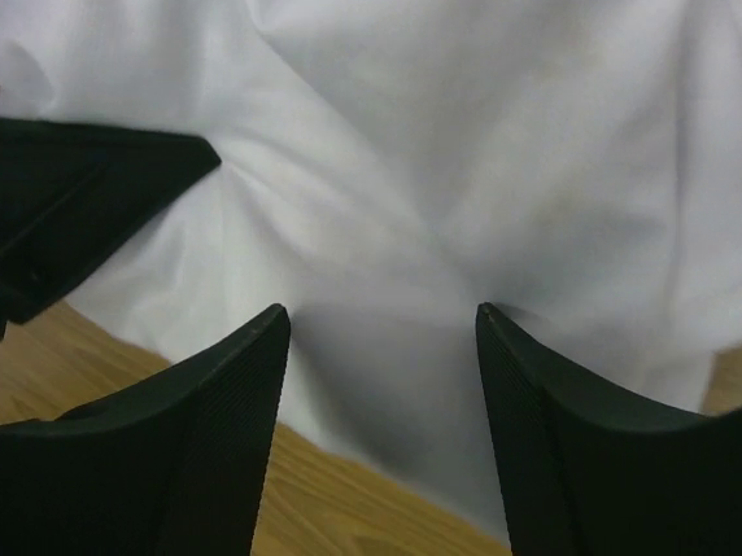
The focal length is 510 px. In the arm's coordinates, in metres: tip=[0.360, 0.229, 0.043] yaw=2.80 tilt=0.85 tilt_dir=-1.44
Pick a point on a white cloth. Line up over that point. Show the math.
White cloth: at (522, 122)
Spot straight below the gripper: (410, 300)
Error right in the picture ≈ 0.037 m
Error up in the picture ≈ 0.055 m
Picture right, in the arm's axes = (cos(yaw), sin(yaw)) = (cos(2.80), sin(2.80)) = (-0.942, 0.335)
Picture up, in the arm's axes = (-sin(yaw), cos(yaw)) = (-0.335, -0.942)
Move = error right × picture right + error up × picture up = 0.037 × (-0.942, 0.335) + 0.055 × (-0.335, -0.942) = (-0.053, -0.039) m
Target = tip + move = (0.360, 0.229) + (-0.053, -0.039) = (0.307, 0.190) m
Distance to move = √((-0.053)² + (-0.039)²) = 0.066 m
Lined up before the move (within 0.02 m)? 0.066 ≥ 0.02, so no
